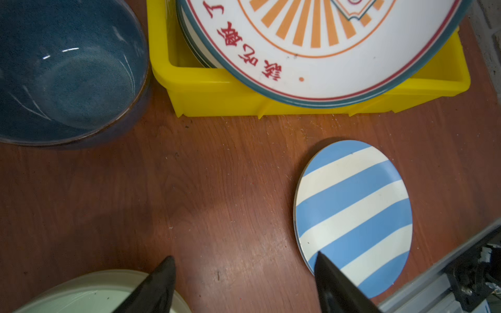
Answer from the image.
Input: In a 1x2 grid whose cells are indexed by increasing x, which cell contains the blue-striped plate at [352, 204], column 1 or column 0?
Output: Column 1.
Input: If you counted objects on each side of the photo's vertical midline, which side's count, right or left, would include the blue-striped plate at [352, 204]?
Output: Right.
